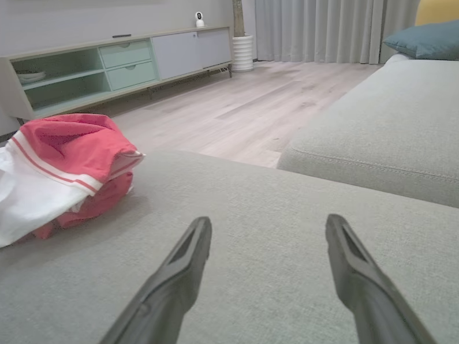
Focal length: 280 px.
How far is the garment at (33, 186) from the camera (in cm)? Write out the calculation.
True size: about 12.4 cm
Opposite edges: (12, 136), (52, 230)
Size in the image = sqrt((52 - 12)^2 + (230 - 136)^2) = 102 px
Distance from the camera = focal length * true size / size in the image = 280 * 12.4 / 102 = 34.0 cm
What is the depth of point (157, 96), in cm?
262.7
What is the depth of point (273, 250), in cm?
28.2
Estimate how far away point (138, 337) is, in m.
0.064
